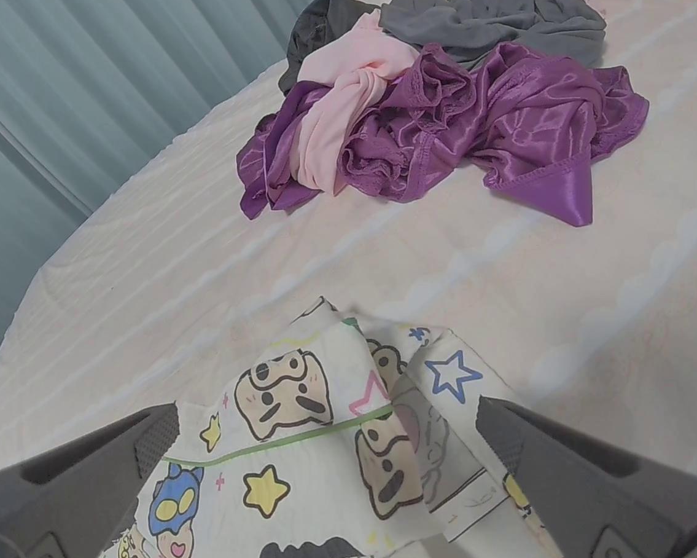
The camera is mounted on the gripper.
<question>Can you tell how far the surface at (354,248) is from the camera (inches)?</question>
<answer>9.2 inches</answer>
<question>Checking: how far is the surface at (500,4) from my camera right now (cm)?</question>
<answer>30.9 centimeters</answer>
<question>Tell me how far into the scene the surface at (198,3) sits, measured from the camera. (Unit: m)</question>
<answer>0.921 meters</answer>
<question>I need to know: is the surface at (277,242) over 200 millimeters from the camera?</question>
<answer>yep</answer>
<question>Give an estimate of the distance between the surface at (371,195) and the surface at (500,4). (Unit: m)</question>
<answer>0.353 meters</answer>
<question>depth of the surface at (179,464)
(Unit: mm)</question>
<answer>159 millimeters</answer>
